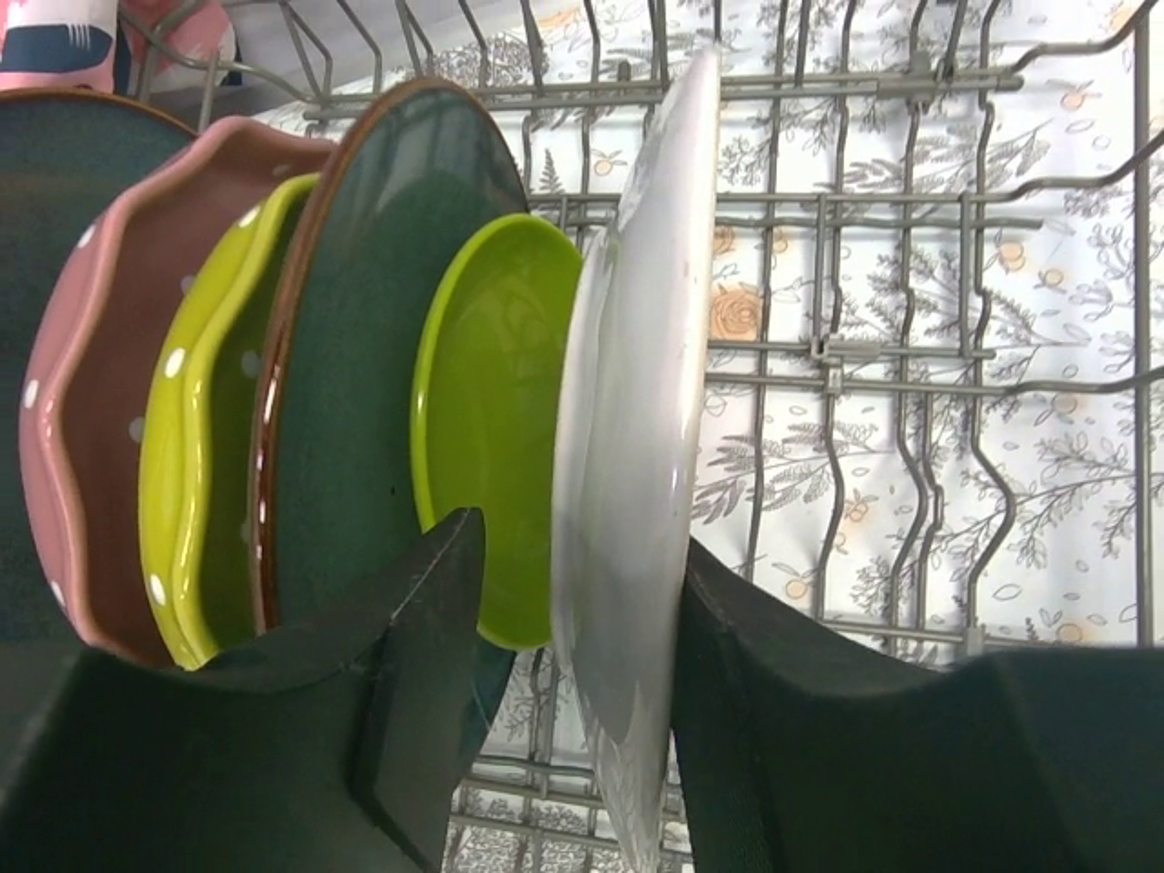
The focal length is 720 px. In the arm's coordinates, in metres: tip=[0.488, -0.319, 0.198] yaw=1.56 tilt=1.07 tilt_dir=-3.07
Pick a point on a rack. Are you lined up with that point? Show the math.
Rack: pixel (939, 377)
Where the gripper would land if lowered vertically: (561, 529)
Gap right in the image: about 0.137 m
Gap up in the image: about 0.074 m
Image right, in the arm's axes = (cos(yaw), sin(yaw)) = (cos(1.56), sin(1.56)) = (0.011, 1.000)
Image up, in the arm's axes = (-sin(yaw), cos(yaw)) = (-1.000, 0.011)
Move = gap right * image right + gap up * image up = 0.137 * (0.011, 1.000) + 0.074 * (-1.000, 0.011) = (-0.072, 0.138) m
New position = tip + move = (0.488, -0.319) + (-0.072, 0.138) = (0.416, -0.181) m
Distance to move = sqrt((-0.072)^2 + 0.138^2) = 0.156 m
Lined up (within 0.02 m)? 0.156 >= 0.02, so no
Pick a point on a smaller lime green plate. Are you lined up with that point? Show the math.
Smaller lime green plate: pixel (486, 381)
Where the gripper would land if lowered vertically: (561, 529)
Gap right in the image: about -0.036 m
Gap up in the image: about 0.053 m
Image right, in the arm's axes = (cos(yaw), sin(yaw)) = (cos(1.56), sin(1.56)) = (0.011, 1.000)
Image up, in the arm's axes = (-sin(yaw), cos(yaw)) = (-1.000, 0.011)
Move = gap right * image right + gap up * image up = -0.036 * (0.011, 1.000) + 0.053 * (-1.000, 0.011) = (-0.053, -0.035) m
New position = tip + move = (0.488, -0.319) + (-0.053, -0.035) = (0.435, -0.354) m
Distance to move = sqrt((-0.053)^2 + (-0.035)^2) = 0.064 m
Lined up (within 0.02 m)? 0.064 >= 0.02, so no
